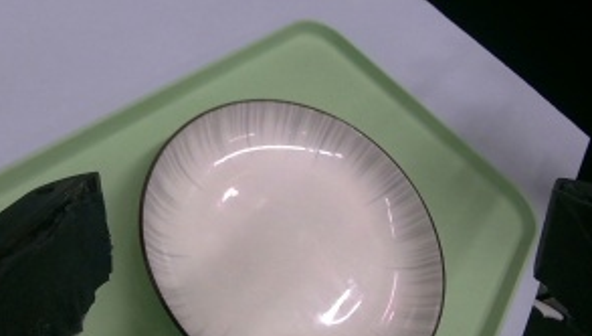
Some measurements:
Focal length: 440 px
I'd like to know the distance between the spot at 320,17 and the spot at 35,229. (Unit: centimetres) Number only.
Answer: 40.3
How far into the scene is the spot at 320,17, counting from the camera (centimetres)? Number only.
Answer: 43.2
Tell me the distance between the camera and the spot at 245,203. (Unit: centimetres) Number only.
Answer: 26.9
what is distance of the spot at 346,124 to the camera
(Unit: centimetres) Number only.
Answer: 30.2
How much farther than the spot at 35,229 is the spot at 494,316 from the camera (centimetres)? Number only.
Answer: 23.3
